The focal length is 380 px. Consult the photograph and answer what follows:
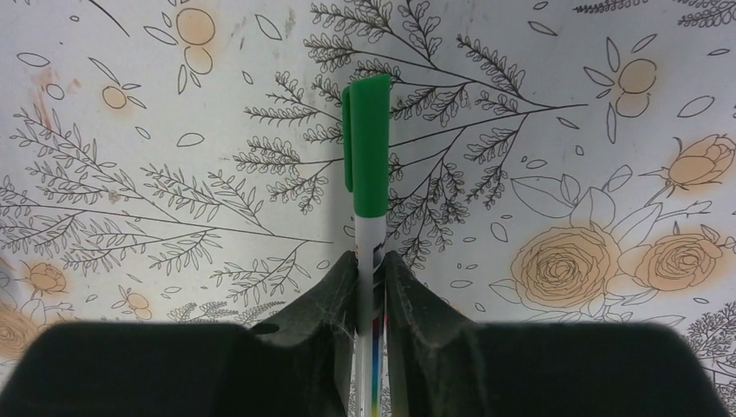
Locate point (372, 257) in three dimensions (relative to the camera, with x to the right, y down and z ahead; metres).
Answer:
(0.000, 0.015, 0.122)

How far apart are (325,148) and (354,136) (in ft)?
0.095

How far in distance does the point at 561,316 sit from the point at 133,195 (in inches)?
7.24

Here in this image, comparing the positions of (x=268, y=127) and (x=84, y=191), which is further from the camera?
(x=84, y=191)

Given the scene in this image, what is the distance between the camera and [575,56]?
11.2 centimetres

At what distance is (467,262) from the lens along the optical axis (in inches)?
5.88

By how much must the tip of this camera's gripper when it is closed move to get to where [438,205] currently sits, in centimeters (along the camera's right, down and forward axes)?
(2.6, -2.1, -1.0)

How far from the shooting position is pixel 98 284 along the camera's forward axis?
0.176 m

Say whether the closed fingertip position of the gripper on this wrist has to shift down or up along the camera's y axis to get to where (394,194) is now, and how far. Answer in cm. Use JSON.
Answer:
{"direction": "up", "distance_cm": 2.5}

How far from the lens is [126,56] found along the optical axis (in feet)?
0.413

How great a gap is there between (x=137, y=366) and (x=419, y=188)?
0.373 feet

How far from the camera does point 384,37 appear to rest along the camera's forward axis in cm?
11.5

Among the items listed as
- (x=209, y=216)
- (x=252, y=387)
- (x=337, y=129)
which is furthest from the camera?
(x=209, y=216)

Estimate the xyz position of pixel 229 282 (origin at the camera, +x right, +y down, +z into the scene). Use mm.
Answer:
(-63, 31, 167)

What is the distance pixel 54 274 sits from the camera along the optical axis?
176mm

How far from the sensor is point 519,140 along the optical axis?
125 mm

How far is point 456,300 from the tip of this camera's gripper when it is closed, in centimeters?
4.2

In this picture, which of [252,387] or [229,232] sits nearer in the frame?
[252,387]

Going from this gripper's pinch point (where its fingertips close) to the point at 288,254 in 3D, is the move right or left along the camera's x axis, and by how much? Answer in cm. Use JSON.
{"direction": "left", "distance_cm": 3.4}

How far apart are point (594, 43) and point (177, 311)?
19.9cm

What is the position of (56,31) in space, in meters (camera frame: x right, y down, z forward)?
(-0.105, -0.061, 0.124)

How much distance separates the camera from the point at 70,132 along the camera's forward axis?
0.141m

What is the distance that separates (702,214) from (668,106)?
1.72 inches

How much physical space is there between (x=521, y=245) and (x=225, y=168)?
116 millimetres

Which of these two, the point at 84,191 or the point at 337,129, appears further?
the point at 84,191

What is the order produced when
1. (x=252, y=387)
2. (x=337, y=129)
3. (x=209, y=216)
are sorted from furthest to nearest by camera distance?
1. (x=209, y=216)
2. (x=337, y=129)
3. (x=252, y=387)

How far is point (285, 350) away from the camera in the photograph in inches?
1.68
